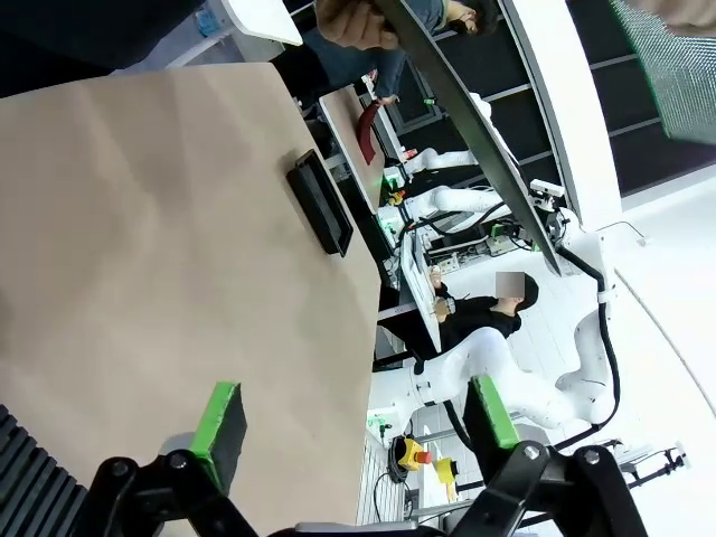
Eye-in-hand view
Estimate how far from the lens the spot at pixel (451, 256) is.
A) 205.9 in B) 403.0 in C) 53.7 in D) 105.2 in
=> A)
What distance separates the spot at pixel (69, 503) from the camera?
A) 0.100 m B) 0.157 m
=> B)
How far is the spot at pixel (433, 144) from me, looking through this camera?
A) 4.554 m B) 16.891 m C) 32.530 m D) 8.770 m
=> A)
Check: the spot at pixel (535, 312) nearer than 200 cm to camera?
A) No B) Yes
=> A)
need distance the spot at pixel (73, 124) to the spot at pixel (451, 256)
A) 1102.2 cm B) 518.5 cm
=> B)
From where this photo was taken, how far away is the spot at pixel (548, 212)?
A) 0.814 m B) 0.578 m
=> A)
